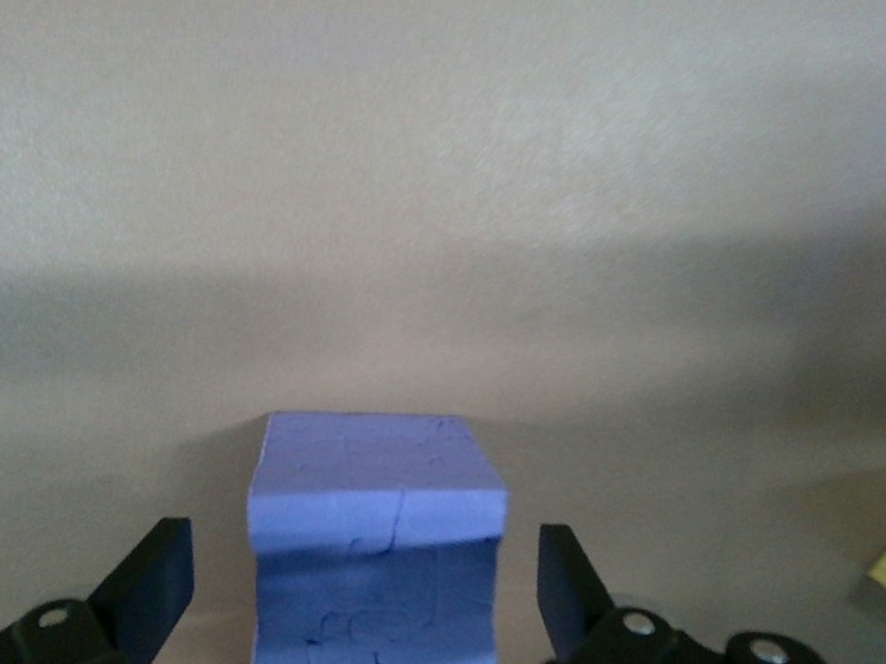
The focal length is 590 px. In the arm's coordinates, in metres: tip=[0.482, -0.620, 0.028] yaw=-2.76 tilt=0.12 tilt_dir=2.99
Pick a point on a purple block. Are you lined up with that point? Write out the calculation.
Purple block: pixel (376, 570)
Going straight down, the gripper lands at: (366, 554)
Error right in the picture: about 0.001 m
Error up in the picture: about 0.011 m (as if seen from straight overhead; perspective puts the point's pixel below the landing spot)
Picture right, in the arm's axes = (cos(yaw), sin(yaw)) = (cos(-2.76), sin(-2.76)) = (-0.928, -0.372)
Picture up, in the arm's axes = (-sin(yaw), cos(yaw)) = (0.372, -0.928)
Move = error right * picture right + error up * picture up = 0.001 * (-0.928, -0.372) + 0.011 * (0.372, -0.928) = (0.003, -0.011) m
Target = tip + move = (0.482, -0.620) + (0.003, -0.011) = (0.485, -0.631) m
Length of the move = sqrt(0.003^2 + (-0.011)^2) = 0.011 m
Lined up (within 0.02 m)? 0.011 < 0.02, so yes
